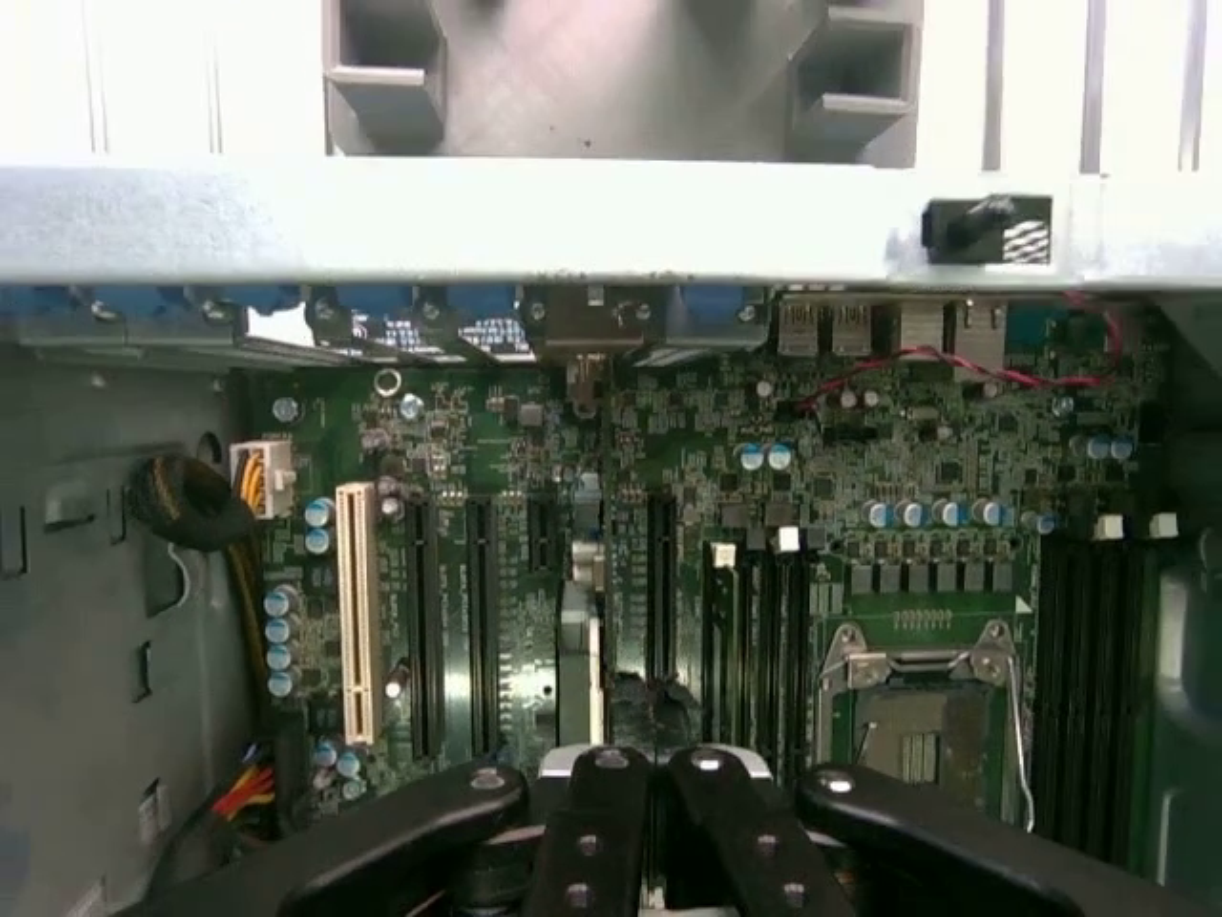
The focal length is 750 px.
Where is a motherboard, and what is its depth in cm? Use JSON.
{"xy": [795, 533], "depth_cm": 24.7}
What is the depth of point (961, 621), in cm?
27.1
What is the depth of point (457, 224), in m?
0.103
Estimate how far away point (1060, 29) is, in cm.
27.7
